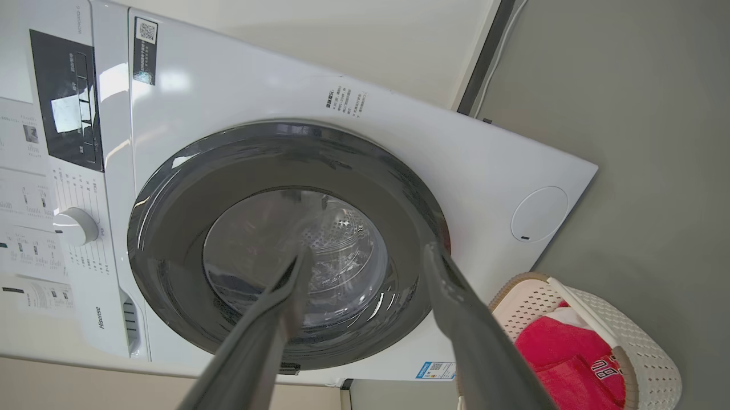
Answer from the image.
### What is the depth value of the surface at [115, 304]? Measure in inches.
About 19.0 inches

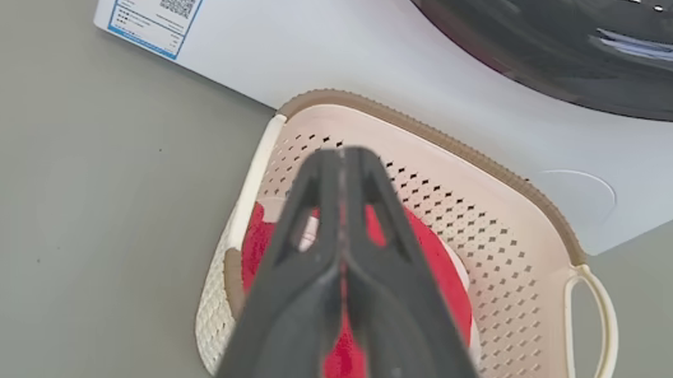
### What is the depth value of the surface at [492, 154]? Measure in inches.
About 24.5 inches

